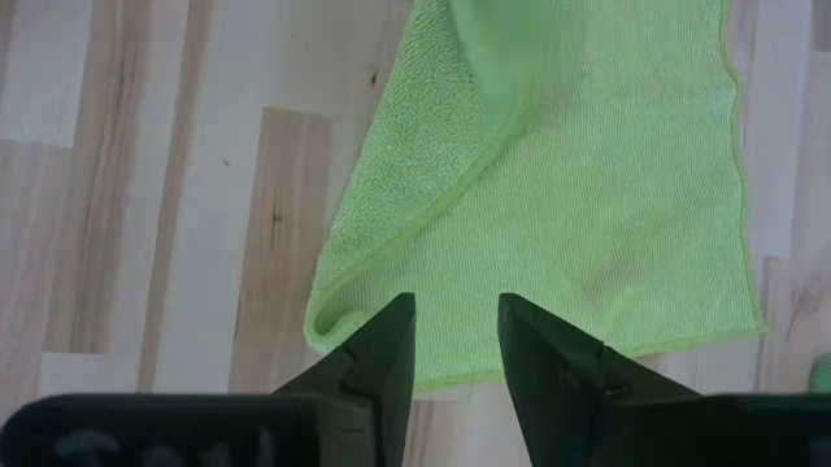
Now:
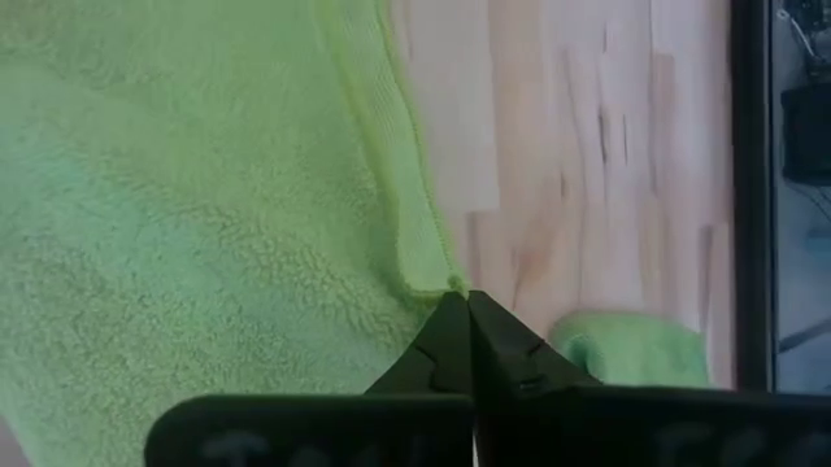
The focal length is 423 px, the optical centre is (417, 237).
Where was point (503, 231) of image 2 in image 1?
[789, 275]
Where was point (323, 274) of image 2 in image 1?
[677, 272]
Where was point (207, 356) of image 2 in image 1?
[610, 301]
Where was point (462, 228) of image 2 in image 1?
[760, 266]
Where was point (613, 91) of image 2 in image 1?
out of view
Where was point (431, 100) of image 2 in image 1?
[754, 177]
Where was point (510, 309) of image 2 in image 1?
[785, 334]
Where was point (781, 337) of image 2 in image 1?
out of view
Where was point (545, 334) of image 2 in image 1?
[811, 362]
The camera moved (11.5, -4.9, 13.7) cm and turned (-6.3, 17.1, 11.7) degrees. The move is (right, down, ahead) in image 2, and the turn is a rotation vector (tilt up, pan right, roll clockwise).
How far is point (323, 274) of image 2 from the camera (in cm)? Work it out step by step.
Match in image 1: (677, 272)
Lens distortion: small
Without the rotation = (677, 272) rotated by (6.3, -17.1, -11.7) degrees = (524, 189)
Disparity in x = 524 - 323 = 201 px
Pixels from centre = 524 - 417 = 107 px
Depth = (focal length × move right - pixels from centre × move ahead) / disparity = (423 × 11.5 - 107 × 13.7) / 201 = (4864.5 - 1465.9) / 201 = 3398.6 / 201 = 16.9 cm
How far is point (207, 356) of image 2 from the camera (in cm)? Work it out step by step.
Match in image 1: (610, 301)
Lens distortion: small
Without the rotation = (610, 301) rotated by (6.3, -17.1, -11.7) degrees = (476, 226)
Disparity in x = 476 - 207 = 269 px
Pixels from centre = 476 - 417 = 59 px
Depth = (focal length × move right - pixels from centre × move ahead) / disparity = (423 × 11.5 - 59 × 13.7) / 269 = (4864.5 - 808.3) / 269 = 4056.2 / 269 = 15.1 cm
